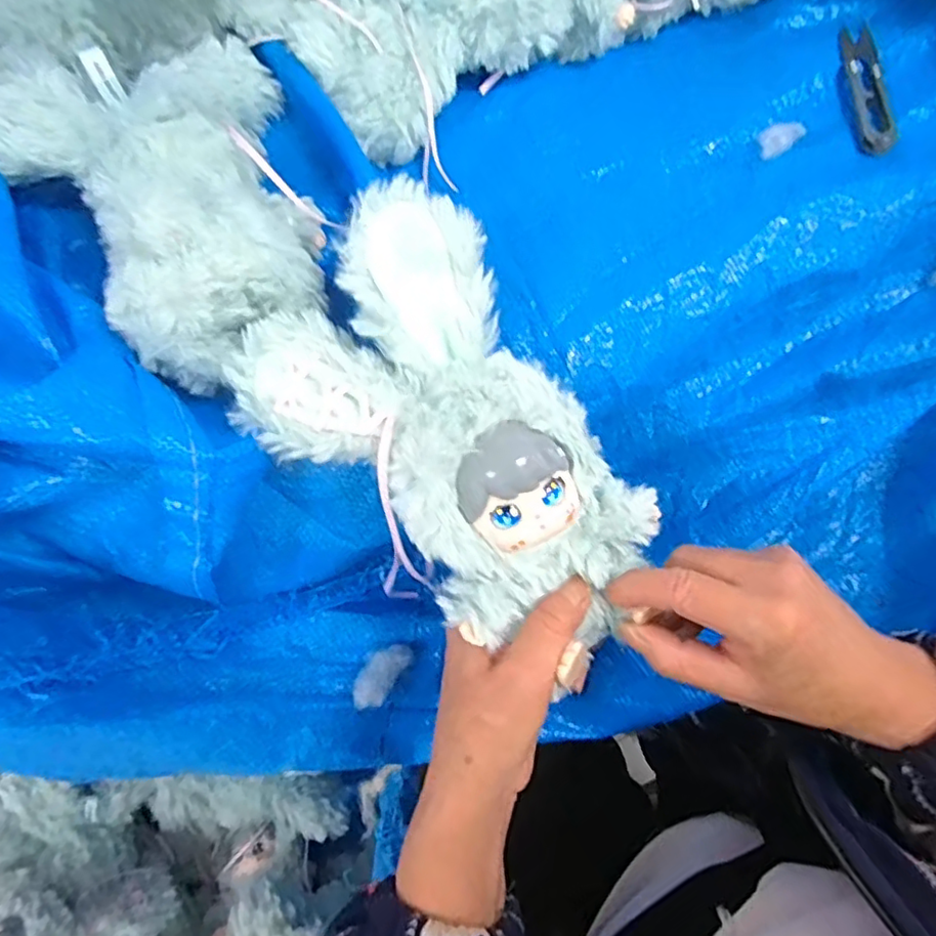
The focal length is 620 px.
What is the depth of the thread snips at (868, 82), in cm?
37.3
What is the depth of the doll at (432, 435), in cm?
29.1
